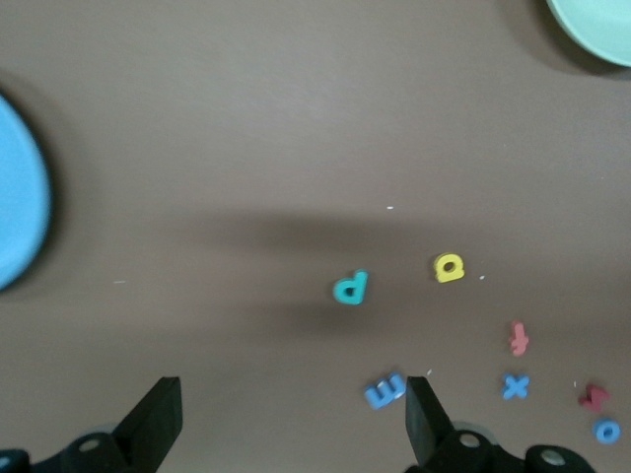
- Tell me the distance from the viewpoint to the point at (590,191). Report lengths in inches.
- Looks like 13.5 in.
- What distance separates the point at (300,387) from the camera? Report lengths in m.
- Its depth is about 0.371 m.
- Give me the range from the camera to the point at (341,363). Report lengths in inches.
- It's roughly 14.5 in from the lens.
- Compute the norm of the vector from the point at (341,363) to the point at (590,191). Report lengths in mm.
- Somewhere around 277 mm.
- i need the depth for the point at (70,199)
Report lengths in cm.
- About 31.9 cm from the camera.
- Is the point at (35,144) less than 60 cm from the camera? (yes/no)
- Yes
